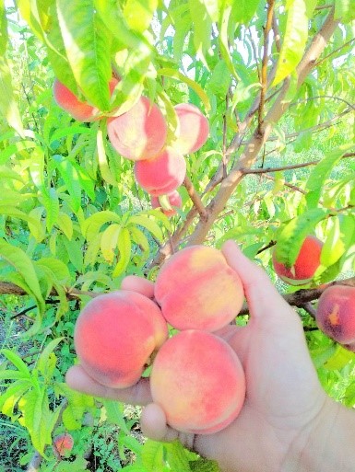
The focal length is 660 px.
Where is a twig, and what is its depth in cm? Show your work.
Pixel: (195, 198)
Endpoints: (185, 177), (205, 219)
Apparent size = √((205 − 185)² + (219 − 177)²) = 47 px
True size ≈ 5.4 cm
Distance = focal length × true size ÷ apparent size = 660 × 5.4 ÷ 47 = 75.8 cm
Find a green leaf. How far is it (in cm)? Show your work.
Pixel: (37, 418)
Endpoints: (32, 389), (42, 453)
Apparent size = √((42 − 32)² + (453 − 389)²) = 65 px
True size ≈ 6.3 cm
Distance = focal length × true size ÷ apparent size = 660 × 6.3 ÷ 65 = 64.0 cm
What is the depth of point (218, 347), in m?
0.557
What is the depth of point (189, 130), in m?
0.712
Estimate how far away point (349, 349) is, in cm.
61.4
